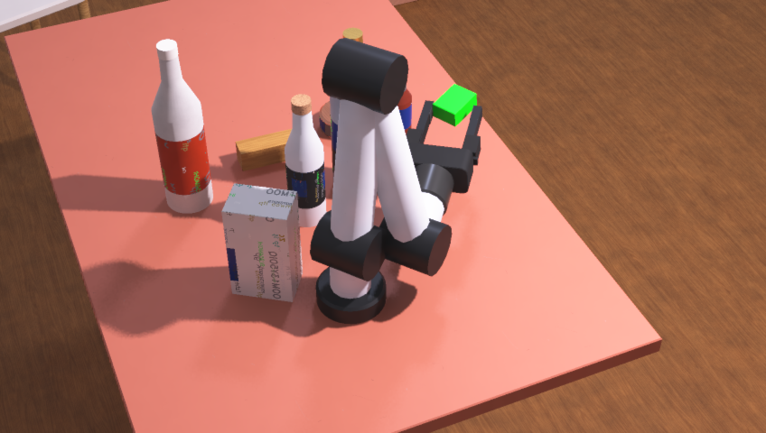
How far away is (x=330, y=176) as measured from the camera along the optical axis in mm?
1910

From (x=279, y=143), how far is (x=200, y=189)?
170mm

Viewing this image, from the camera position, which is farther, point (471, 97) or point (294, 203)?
point (471, 97)

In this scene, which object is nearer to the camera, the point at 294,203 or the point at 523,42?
the point at 294,203

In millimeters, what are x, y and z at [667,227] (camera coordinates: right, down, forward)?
(719, 29, 2865)

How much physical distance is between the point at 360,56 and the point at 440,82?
67.6 centimetres

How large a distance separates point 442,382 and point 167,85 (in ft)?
1.965

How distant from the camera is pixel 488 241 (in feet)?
5.886

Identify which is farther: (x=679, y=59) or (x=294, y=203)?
(x=679, y=59)

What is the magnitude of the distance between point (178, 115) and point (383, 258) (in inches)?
15.06

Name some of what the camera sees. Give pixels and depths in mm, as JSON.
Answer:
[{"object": "bottle", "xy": [305, 163], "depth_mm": 1728}]

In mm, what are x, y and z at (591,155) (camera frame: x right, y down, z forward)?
(564, -165, 3075)

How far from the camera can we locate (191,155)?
1765 millimetres

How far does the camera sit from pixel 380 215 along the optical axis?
183.9 cm

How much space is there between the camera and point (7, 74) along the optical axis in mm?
3350

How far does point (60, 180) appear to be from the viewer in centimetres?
190.1

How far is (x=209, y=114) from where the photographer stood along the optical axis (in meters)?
2.035

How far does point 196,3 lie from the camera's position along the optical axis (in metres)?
2.307
